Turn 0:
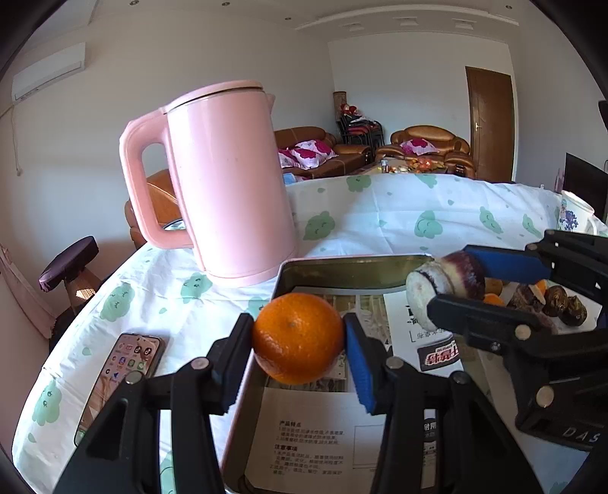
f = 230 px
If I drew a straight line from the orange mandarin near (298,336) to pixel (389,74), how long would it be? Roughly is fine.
4650mm.
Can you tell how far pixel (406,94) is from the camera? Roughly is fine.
2953mm.
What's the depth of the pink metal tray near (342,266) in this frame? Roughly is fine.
218mm.
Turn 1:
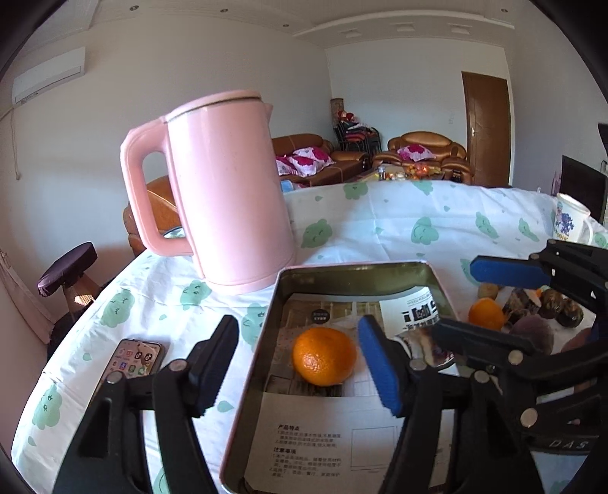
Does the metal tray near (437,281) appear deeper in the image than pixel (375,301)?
Nope.
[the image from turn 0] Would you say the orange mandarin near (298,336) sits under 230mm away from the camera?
Yep.
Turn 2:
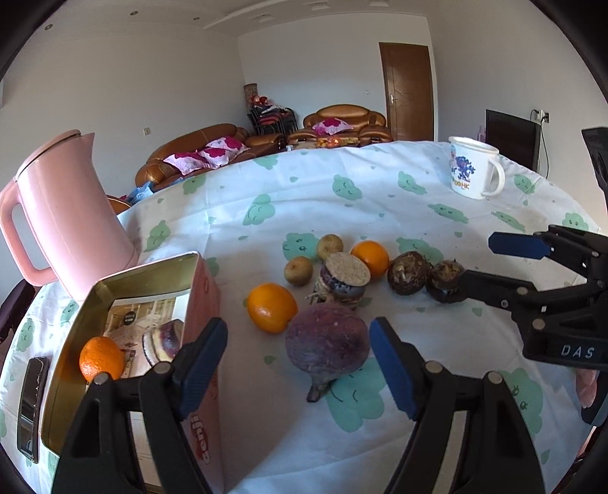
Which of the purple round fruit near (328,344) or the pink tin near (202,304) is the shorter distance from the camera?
The purple round fruit.
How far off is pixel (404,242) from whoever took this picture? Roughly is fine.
238mm.
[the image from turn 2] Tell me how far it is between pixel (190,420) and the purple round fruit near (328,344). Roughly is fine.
85mm.
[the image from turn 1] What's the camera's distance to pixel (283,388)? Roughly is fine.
161mm.
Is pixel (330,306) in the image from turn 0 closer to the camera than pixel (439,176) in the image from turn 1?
Yep.
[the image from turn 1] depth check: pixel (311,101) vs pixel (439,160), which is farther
Pixel (311,101).
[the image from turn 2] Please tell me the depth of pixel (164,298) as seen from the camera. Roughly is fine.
217mm.
